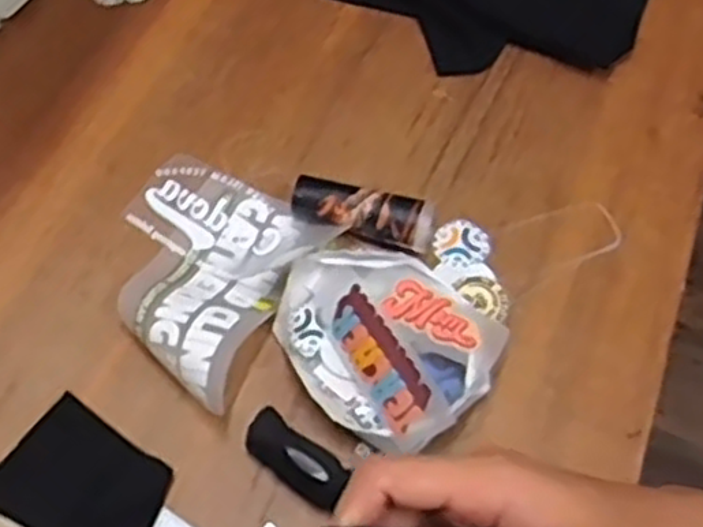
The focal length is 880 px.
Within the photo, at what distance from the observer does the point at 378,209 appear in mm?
879

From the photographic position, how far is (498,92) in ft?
3.287

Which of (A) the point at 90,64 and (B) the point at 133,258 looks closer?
(B) the point at 133,258

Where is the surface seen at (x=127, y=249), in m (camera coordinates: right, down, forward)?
(-0.234, -0.015, 0.895)

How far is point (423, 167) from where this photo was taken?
0.943m

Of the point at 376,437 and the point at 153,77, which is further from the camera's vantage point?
the point at 153,77

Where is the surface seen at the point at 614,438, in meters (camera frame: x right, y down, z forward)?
(0.235, 0.158, 0.828)

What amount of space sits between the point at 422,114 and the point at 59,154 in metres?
0.406

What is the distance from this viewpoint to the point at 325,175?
946mm

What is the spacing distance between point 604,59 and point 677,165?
158 mm

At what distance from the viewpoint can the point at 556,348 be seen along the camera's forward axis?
34.21 inches

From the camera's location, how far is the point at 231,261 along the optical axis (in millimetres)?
890

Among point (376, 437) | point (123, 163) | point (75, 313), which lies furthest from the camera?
point (123, 163)

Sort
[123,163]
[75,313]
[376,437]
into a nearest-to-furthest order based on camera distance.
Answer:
[376,437], [75,313], [123,163]

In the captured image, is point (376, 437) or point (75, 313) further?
point (75, 313)

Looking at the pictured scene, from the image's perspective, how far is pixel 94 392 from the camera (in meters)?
0.818

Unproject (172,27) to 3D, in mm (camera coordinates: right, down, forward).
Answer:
(-221, -290, 1056)

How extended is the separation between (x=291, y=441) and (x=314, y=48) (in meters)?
0.474

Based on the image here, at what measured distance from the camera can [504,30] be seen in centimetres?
101.6

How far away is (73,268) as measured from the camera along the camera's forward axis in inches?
34.58

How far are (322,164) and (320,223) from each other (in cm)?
8.7

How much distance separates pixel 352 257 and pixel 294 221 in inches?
3.40

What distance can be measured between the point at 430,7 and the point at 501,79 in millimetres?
120
